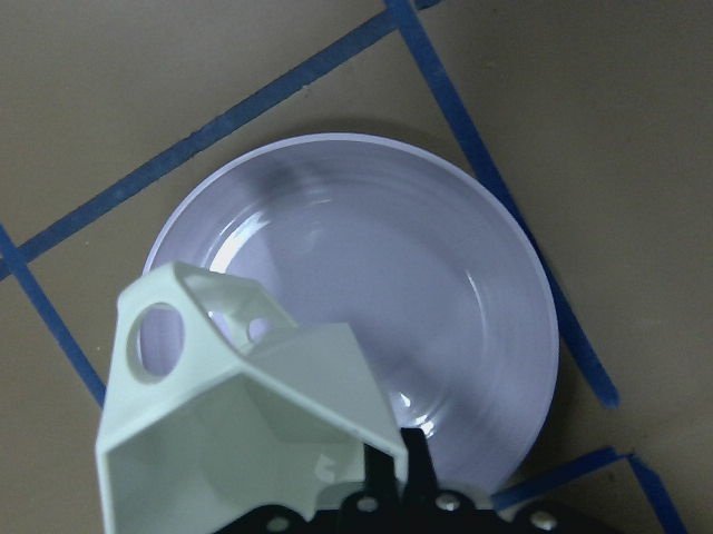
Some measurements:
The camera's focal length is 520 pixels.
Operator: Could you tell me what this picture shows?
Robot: A white, angular, hollow object with round holes is near the camera, above a pale purple plate on a brown surface marked with blue tape.
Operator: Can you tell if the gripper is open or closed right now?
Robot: Hard to tell from this view
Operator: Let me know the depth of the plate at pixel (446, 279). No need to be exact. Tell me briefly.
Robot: Close to 25cm.
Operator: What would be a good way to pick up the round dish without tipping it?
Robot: Grip it by the rim and keep it level while lifting.
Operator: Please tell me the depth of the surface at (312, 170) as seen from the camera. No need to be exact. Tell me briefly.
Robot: Somewhere near 24cm.
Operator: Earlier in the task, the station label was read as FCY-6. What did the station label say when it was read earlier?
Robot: FCY-6
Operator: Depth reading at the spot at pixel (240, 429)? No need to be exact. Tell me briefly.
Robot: 20cm or so.
